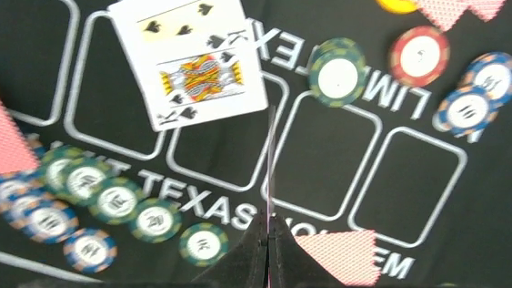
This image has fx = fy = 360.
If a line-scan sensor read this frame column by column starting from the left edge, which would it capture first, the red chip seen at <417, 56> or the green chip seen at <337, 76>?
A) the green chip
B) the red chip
A) the green chip
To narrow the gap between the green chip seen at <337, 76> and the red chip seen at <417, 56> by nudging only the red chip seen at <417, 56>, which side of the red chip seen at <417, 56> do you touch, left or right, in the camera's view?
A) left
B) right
B) right
